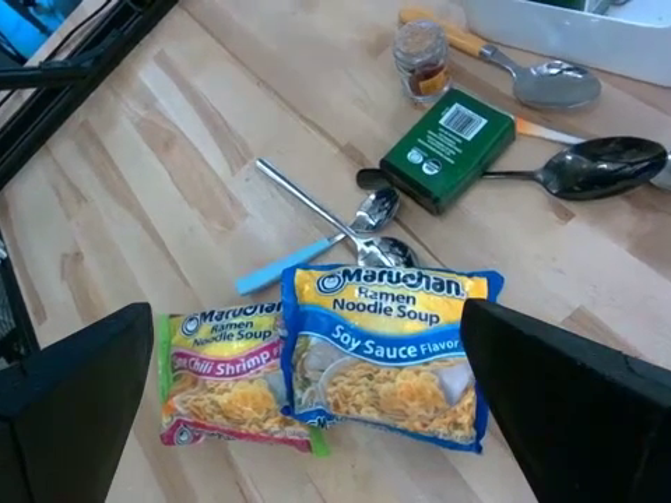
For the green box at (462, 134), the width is 0.084 metres.
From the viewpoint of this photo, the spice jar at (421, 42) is 0.339 metres away.
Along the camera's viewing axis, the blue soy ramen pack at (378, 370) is 0.287 metres out.
